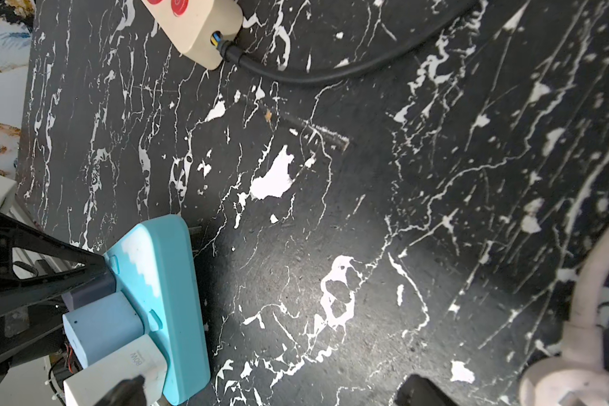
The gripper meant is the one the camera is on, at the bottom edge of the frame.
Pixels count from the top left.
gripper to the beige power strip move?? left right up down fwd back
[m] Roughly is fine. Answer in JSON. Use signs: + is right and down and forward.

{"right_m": -0.06, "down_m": -0.12, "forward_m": 0.18}

